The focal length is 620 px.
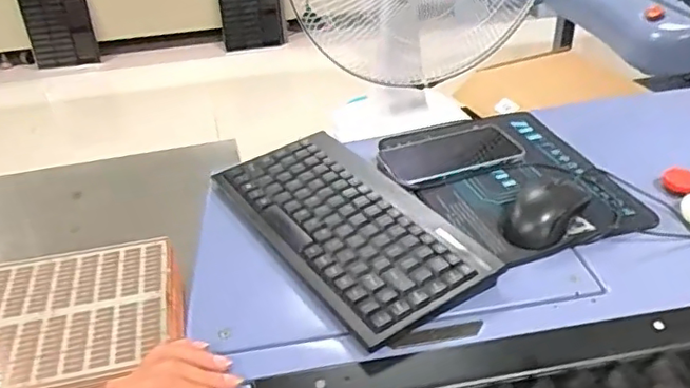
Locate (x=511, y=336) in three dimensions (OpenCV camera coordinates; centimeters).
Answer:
(13.5, 11.6, 50.4)

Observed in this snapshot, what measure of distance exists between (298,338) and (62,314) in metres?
0.47

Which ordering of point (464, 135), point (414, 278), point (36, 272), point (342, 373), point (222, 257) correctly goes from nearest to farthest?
point (342, 373)
point (414, 278)
point (222, 257)
point (464, 135)
point (36, 272)

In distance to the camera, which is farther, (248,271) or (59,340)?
(59,340)

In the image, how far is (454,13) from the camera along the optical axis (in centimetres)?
110.9

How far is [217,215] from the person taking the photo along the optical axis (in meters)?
0.62

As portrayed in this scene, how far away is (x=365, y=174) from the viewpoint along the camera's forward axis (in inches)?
26.01

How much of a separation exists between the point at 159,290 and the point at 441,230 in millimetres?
458

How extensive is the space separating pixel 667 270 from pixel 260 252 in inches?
14.62

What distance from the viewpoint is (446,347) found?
496 mm

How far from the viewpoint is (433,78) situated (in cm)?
117.9

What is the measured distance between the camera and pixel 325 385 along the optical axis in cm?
46.8

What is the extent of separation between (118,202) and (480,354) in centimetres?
91.8

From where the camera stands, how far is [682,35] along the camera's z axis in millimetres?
1479

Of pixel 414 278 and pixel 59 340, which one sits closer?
pixel 414 278

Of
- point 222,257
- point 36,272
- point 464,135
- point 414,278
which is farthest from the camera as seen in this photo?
point 36,272

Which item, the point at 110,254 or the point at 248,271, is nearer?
the point at 248,271

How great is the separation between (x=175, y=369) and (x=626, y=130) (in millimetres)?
621

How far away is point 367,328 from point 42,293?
1.887 ft

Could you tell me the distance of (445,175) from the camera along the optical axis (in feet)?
2.25

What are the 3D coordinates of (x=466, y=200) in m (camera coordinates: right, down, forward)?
(0.129, 0.007, 0.657)

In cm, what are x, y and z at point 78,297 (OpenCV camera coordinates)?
(-36.6, 14.3, 85.5)

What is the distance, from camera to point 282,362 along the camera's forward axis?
1.589ft
